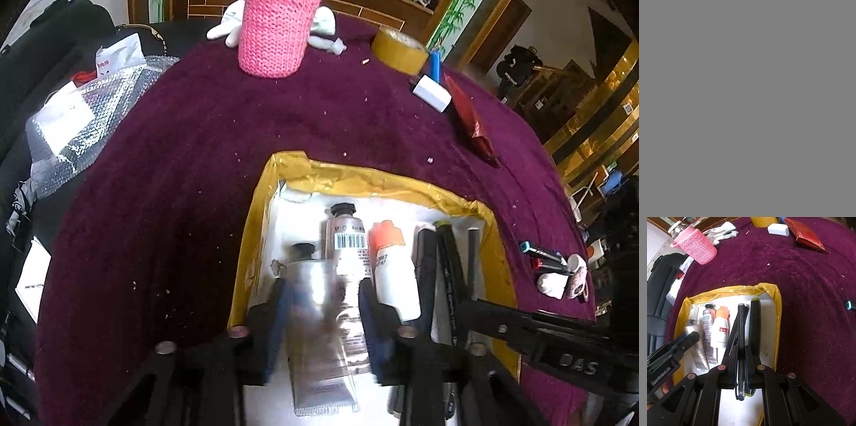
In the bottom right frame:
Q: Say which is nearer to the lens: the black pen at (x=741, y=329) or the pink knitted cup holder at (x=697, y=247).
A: the black pen
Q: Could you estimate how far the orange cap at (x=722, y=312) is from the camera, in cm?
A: about 16 centimeters
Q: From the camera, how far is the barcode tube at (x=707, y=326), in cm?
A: about 17 centimeters
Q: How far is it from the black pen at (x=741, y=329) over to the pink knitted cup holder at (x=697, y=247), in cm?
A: about 27 centimeters
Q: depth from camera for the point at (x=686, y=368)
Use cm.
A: about 17 centimeters
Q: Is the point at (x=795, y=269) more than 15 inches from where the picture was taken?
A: no
